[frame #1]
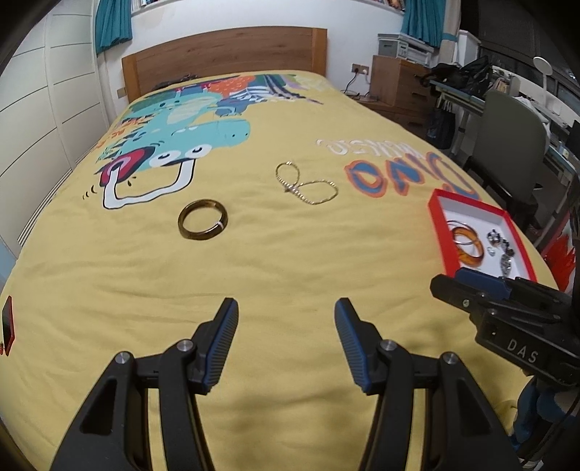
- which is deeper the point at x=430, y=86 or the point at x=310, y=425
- The point at x=430, y=86
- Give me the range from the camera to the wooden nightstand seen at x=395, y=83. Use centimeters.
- 121.1 cm
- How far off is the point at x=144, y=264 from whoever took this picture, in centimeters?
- 26.1 cm
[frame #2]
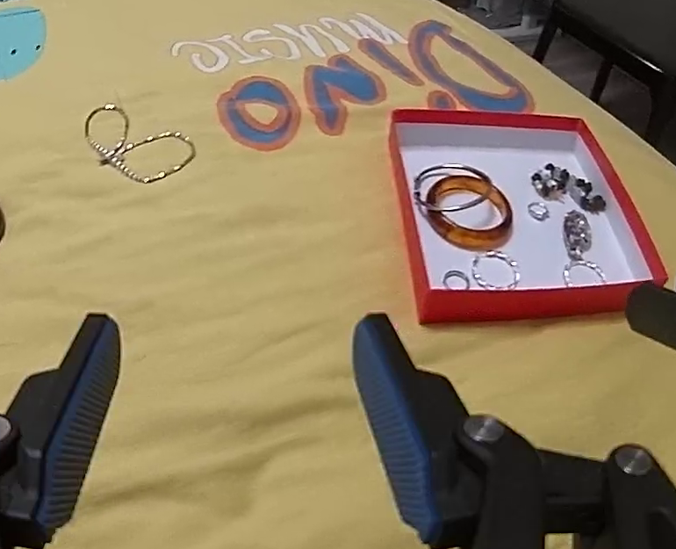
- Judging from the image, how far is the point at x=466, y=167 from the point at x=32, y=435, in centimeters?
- 44.1 cm
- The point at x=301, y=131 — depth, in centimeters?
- 49.2 cm
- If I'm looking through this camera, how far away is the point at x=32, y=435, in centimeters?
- 7.4 cm
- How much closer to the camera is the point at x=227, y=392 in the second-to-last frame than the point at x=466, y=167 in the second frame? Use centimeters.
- 29.9 cm
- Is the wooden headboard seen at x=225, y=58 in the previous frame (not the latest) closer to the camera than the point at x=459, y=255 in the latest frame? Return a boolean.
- False
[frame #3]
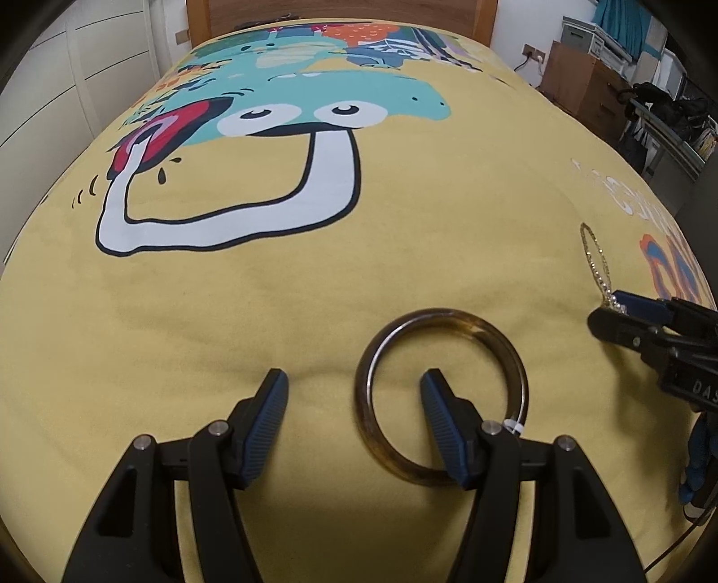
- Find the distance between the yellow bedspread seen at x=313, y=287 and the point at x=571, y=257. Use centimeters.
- 15.9 cm
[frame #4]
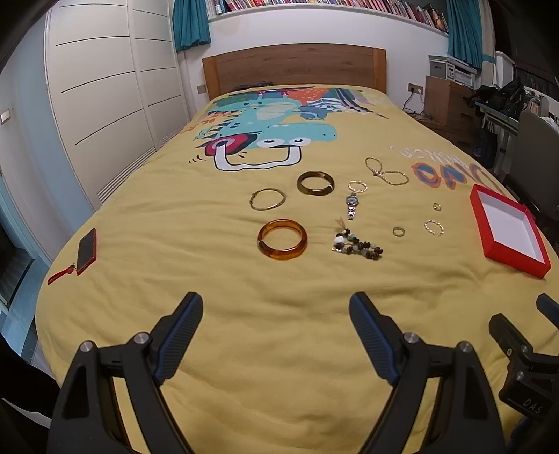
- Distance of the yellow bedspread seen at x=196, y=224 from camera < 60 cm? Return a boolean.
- True
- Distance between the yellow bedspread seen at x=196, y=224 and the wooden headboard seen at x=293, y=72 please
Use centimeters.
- 168.9 cm
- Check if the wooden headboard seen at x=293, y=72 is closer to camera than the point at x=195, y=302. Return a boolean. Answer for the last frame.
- False
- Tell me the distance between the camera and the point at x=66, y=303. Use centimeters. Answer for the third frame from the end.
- 34.1 cm
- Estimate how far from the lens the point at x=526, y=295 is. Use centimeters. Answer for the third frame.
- 12.2 cm
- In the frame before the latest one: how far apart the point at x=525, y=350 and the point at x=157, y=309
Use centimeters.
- 18.4 cm
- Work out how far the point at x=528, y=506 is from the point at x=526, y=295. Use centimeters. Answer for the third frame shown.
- 10.5 cm
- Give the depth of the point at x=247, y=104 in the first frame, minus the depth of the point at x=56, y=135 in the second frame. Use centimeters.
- 35.0 cm
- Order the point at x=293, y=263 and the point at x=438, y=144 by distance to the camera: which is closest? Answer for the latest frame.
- The point at x=293, y=263
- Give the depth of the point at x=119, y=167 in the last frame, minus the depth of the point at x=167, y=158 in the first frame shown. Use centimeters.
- 50.7 cm
